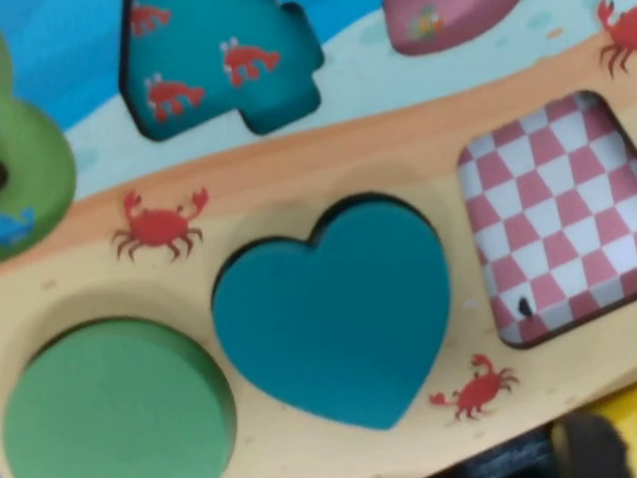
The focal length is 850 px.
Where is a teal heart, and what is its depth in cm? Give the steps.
Position in the image: (338, 310)
Endpoints: (231, 263), (442, 340)
Apparent span = sqrt((442 - 231)**2 + (340 - 263)**2) = 225 px
Real span ~ 3.4 cm
Distance = focal length * real span / apparent span = 850 * 3.4 / 225 = 12.8 cm
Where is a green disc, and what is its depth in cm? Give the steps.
Position in the image: (119, 428)
Endpoints: (20, 378), (218, 477)
Apparent span = sqrt((218 - 20)**2 + (477 - 378)**2) = 221 px
Real span ~ 3.3 cm
Distance = focal length * real span / apparent span = 850 * 3.3 / 221 = 12.7 cm
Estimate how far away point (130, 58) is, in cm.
13.1
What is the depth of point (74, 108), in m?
0.128
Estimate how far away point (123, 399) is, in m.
0.130
